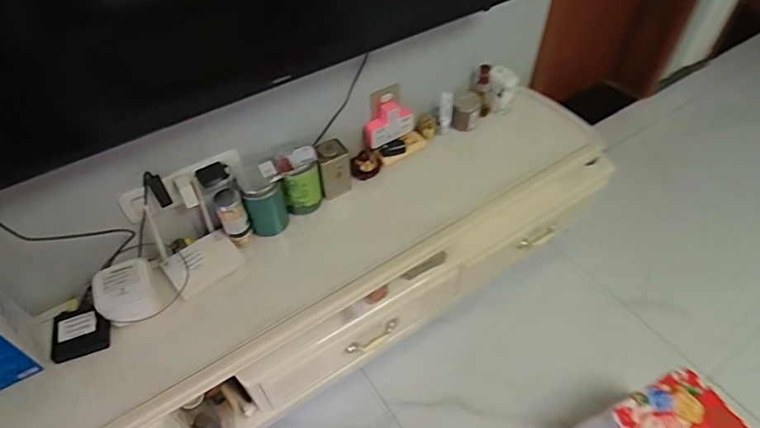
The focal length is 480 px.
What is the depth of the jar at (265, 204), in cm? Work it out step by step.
Edge pixels: (253, 162), (275, 235)
Physical size: about 17.5 cm
Size in the image = sqrt((275 - 253)^2 + (235 - 162)^2) = 76 px
Depth = focal length * physical size / size in the image = 480 * 17.5 / 76 = 110.5 cm
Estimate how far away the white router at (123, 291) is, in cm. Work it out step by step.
Edge pixels: (93, 303), (155, 283)
Physical size: about 13.1 cm
Size in the image = sqrt((155 - 93)^2 + (303 - 283)^2) = 65 px
Depth = focal length * physical size / size in the image = 480 * 13.1 / 65 = 96.7 cm
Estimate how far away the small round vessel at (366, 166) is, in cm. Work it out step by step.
Edge pixels: (350, 165), (381, 165)
Physical size: about 8.3 cm
Size in the image = 381 - 350 = 31 px
Depth = focal length * physical size / size in the image = 480 * 8.3 / 31 = 128.5 cm
